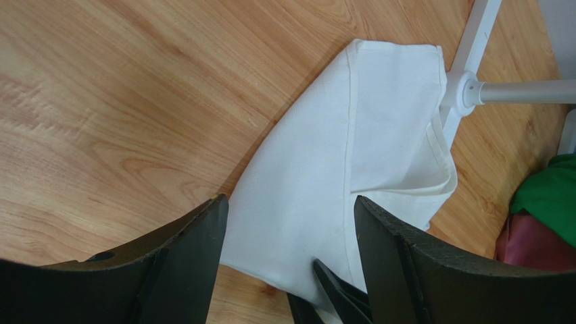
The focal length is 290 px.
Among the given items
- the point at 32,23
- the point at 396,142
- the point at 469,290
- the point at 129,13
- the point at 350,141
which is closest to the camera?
the point at 469,290

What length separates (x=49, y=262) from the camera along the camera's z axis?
181mm

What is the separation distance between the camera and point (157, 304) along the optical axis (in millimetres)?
72

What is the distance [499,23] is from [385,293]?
1.674 feet

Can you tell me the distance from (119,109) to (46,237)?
0.091 metres

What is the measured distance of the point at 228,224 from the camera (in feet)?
0.704

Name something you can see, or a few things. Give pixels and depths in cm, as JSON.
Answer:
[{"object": "napkin", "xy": [358, 148], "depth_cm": 30.8}]

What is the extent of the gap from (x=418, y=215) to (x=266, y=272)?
187 millimetres

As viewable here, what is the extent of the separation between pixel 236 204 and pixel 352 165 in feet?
0.452

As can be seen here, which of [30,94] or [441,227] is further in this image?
[441,227]

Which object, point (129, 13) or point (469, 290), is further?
point (129, 13)

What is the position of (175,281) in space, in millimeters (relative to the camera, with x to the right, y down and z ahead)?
(-34, 33, 83)

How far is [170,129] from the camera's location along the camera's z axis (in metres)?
0.208

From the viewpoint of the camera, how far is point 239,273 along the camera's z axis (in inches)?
10.09

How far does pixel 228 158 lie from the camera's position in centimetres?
23.5

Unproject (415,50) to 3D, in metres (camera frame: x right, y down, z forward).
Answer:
(0.142, -0.133, 0.335)

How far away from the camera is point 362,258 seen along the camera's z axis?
130mm

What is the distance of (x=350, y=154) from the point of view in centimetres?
28.7
